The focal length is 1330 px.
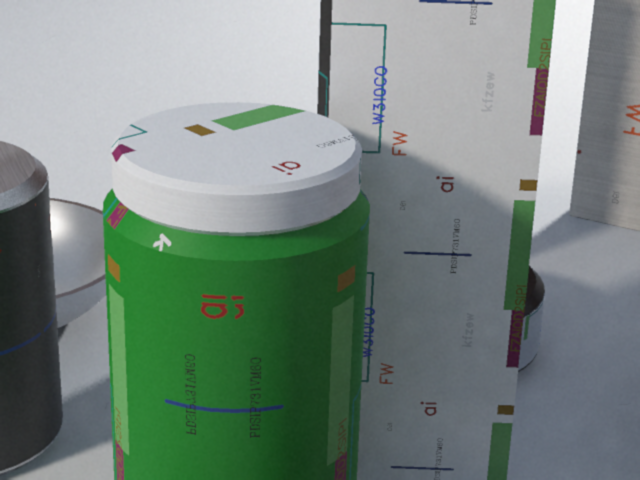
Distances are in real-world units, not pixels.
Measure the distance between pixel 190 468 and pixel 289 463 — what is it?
29mm

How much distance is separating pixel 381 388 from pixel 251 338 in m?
0.10

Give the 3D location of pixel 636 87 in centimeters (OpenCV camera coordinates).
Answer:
(16.1, -7.8, 67.9)

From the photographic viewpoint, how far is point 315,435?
0.40 m

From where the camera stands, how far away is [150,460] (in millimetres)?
398

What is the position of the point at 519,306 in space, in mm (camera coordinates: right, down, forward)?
(68, 23, 451)

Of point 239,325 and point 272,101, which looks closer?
point 239,325

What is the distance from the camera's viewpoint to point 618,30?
0.67 meters

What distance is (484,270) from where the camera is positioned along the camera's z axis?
17.56 inches

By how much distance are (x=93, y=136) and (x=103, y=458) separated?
1.150 ft

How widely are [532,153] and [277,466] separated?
0.13m

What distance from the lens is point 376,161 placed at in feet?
1.41

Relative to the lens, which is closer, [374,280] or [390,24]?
[390,24]

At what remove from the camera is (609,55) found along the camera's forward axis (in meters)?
0.68

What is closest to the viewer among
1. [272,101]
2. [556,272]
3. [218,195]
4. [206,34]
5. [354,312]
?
[218,195]

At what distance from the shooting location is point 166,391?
38.4 cm

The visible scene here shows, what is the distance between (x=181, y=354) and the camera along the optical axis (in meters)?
0.38
